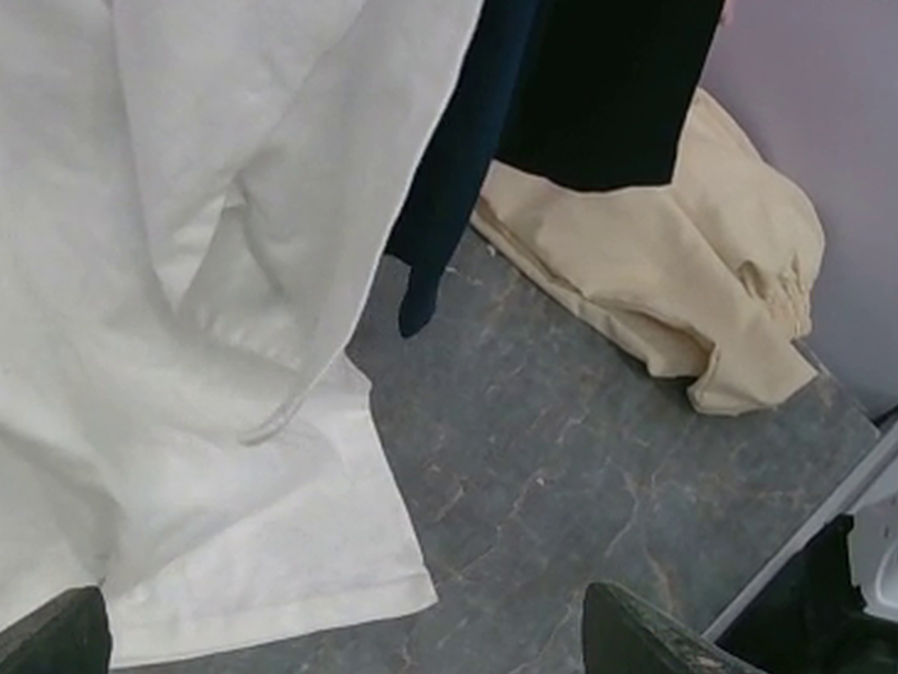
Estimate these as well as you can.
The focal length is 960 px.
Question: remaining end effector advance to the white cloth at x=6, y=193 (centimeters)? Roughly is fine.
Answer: It's 31 cm.

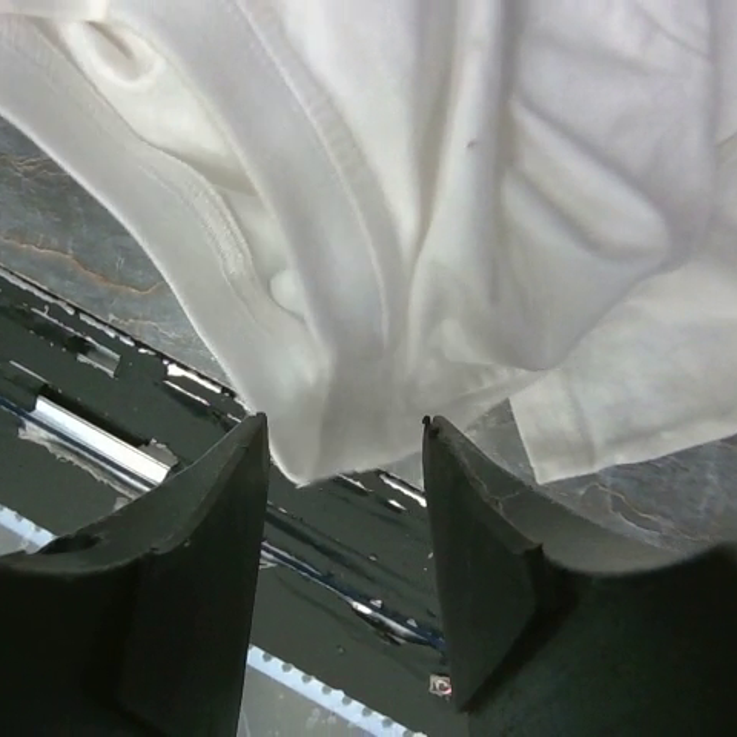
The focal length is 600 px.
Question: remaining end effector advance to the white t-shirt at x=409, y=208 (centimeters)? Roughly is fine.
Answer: It's 3 cm.

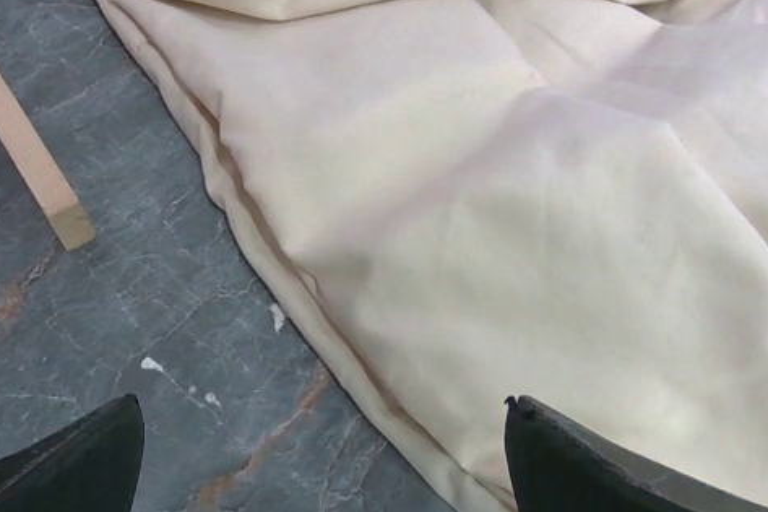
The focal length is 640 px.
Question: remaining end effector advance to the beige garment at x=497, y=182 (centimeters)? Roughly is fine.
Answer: It's 7 cm.

